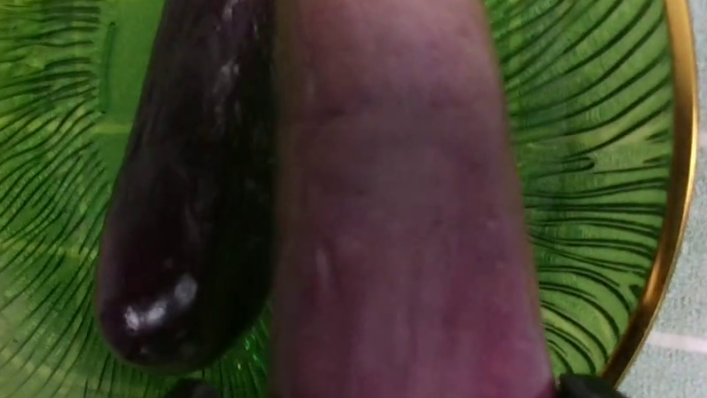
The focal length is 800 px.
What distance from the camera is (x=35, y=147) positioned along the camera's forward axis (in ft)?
0.843

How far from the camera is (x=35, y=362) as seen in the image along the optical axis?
249 mm

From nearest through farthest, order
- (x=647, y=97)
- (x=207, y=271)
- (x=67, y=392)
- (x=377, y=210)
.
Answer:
(x=377, y=210) < (x=647, y=97) < (x=207, y=271) < (x=67, y=392)

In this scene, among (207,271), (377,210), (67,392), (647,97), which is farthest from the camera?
(67,392)

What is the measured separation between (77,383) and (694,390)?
175mm

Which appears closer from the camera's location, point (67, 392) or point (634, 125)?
point (634, 125)

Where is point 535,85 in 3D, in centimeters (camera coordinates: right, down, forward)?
(3.8, -2.4, 16.9)

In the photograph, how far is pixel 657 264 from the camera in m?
0.130

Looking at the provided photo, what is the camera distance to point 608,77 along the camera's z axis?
0.491 feet

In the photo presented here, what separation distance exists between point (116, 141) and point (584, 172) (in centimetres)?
14.3

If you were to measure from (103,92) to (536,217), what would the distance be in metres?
0.139

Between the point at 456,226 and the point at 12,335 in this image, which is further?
the point at 12,335

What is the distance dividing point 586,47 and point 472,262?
2.91 inches

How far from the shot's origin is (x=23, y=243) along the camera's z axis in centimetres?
25.9

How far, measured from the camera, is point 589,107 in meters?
0.157

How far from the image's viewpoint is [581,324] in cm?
14.6

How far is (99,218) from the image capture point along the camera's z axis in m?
0.247

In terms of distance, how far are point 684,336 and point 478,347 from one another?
0.270ft

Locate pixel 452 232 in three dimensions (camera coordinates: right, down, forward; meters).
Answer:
(0.012, 0.004, 0.101)

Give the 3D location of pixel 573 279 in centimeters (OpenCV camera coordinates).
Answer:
(4.2, 1.5, 15.3)

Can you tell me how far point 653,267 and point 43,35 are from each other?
0.195 meters

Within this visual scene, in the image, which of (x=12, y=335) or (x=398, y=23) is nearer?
(x=398, y=23)

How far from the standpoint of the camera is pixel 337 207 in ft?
0.336
